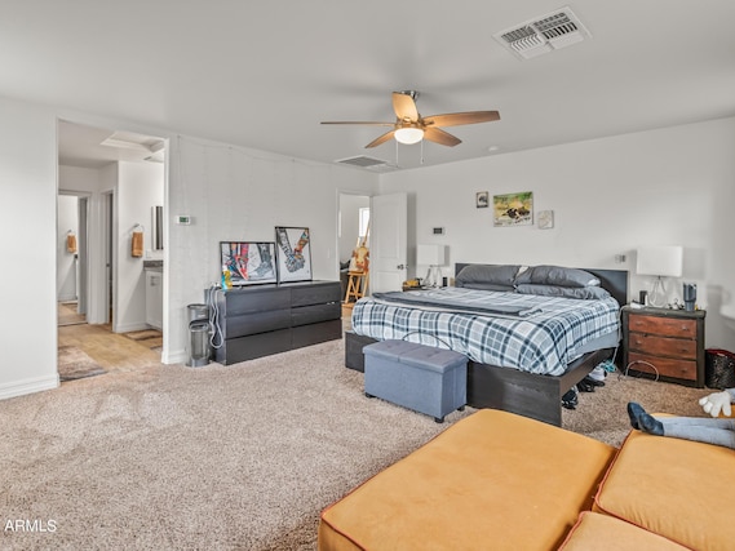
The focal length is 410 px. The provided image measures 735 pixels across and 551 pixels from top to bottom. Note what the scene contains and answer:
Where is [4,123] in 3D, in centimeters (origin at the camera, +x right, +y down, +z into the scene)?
(-297, -125, 346)

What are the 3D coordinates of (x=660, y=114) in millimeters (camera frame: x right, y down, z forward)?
(2720, -1497, 3767)

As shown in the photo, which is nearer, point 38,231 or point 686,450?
point 686,450

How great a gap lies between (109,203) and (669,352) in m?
7.64

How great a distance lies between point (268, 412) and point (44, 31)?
276cm

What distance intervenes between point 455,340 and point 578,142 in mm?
3136

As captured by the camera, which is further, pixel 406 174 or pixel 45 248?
pixel 406 174

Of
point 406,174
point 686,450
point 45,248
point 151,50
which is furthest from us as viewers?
point 406,174

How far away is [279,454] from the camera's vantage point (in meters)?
2.49

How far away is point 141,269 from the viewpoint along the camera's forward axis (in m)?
6.37

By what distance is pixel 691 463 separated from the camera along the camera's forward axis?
1.41 metres

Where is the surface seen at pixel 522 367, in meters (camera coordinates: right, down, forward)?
(1.08, 0.64, 2.86)

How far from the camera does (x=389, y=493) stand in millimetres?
1360

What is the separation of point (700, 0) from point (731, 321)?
10.4 ft

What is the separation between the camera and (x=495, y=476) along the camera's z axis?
144 centimetres

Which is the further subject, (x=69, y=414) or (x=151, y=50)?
(x=69, y=414)

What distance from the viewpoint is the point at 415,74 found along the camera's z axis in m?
2.92

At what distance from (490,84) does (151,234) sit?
543 cm

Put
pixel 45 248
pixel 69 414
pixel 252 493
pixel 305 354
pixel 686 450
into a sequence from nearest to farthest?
pixel 686 450 → pixel 252 493 → pixel 69 414 → pixel 45 248 → pixel 305 354

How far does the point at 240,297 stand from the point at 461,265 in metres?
3.06

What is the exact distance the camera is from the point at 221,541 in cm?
176

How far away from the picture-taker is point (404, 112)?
118 inches

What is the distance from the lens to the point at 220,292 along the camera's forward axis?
14.9 feet
